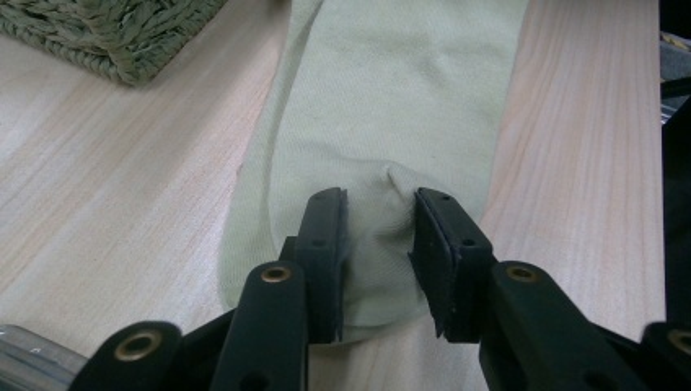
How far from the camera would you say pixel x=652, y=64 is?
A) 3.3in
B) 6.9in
B)
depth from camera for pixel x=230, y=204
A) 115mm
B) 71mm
A)
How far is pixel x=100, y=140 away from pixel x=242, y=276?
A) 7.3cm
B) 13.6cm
A)
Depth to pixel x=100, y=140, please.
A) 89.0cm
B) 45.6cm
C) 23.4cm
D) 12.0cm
D)
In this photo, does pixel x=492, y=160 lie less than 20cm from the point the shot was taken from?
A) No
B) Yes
B)
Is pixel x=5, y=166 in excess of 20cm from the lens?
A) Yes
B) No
B)
